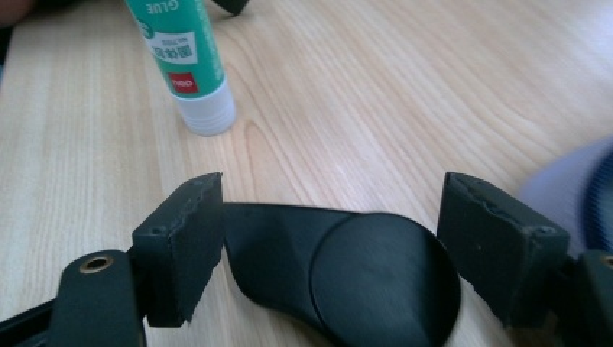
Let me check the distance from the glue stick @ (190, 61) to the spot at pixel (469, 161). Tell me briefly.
approx 0.126 metres
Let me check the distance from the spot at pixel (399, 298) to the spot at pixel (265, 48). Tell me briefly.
approx 0.159 metres
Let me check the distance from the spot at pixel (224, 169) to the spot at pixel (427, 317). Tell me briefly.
approx 0.100 metres
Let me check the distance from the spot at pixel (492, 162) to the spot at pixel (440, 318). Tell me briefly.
approx 0.083 metres
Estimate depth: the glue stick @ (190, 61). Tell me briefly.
About 0.119 metres from the camera.
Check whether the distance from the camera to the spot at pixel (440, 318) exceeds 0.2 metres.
no
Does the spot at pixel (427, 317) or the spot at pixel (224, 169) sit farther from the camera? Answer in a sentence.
The spot at pixel (224, 169), it's more distant.
